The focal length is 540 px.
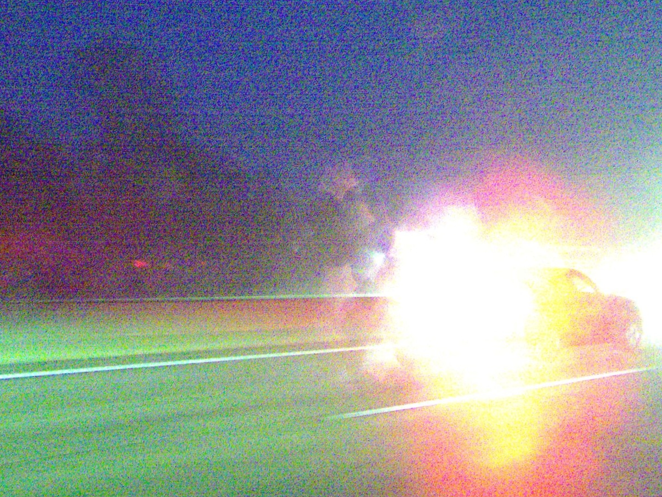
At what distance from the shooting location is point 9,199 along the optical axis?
112 feet

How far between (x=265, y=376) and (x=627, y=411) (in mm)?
4319

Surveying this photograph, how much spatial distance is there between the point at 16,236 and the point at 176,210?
37.1 ft

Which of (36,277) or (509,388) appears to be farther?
(36,277)

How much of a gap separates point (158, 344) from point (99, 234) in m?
30.5

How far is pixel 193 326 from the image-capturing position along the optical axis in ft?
33.9

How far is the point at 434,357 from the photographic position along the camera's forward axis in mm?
9317

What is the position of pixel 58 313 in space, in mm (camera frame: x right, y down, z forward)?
(-4710, 1070, 8827)

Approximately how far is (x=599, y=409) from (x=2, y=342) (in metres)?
8.53

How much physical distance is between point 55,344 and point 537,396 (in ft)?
24.2

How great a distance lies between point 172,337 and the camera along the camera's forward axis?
9930 millimetres

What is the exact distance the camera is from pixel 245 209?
45590 millimetres

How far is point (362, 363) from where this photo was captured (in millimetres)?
8702

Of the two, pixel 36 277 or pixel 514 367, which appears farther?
pixel 36 277

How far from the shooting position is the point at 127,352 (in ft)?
30.2

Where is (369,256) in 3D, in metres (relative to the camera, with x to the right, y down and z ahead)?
(3.60, 0.74, 52.56)

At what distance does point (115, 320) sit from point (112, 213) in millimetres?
32705

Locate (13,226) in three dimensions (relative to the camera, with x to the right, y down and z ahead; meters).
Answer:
(-21.62, -1.46, 34.65)

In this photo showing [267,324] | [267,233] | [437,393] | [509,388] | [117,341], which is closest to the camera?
[437,393]

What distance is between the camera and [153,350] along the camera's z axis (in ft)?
31.3

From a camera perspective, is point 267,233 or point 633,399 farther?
point 267,233

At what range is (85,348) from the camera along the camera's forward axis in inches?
348

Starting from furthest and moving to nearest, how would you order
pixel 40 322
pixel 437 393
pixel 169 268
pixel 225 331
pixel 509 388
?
pixel 169 268 → pixel 225 331 → pixel 40 322 → pixel 509 388 → pixel 437 393
